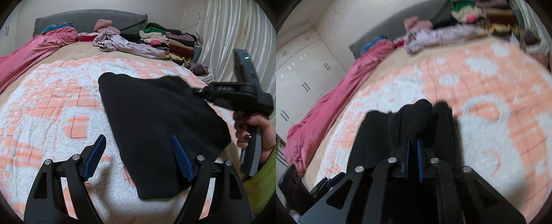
At what distance from the camera does the black garment at (154, 120) appear? [mm]
Answer:
The distance between the camera and the black garment at (154, 120) comes out to 152 millimetres.
I'd like the distance from the camera to the spot at pixel (117, 123). [mm]
Answer:
The distance from the camera to the spot at pixel (117, 123) is 156 millimetres.
Estimate how far the black garment at (154, 120) lies from the spot at pixel (84, 143) in the physical scene. [mm]
Answer:
From the spot at pixel (84, 143) to the black garment at (154, 120) it is 112 millimetres.
The spot at pixel (200, 72) and the peach-and-white fleece blanket at (51, 103): distance? [mm]
Answer:
The segment joining the spot at pixel (200, 72) and the peach-and-white fleece blanket at (51, 103) has a length of 1639 millimetres.
What's the camera's distance to the peach-and-white fleece blanket at (51, 103)? [mm]
Answer:
From the lens, the peach-and-white fleece blanket at (51, 103) is about 181 millimetres away.
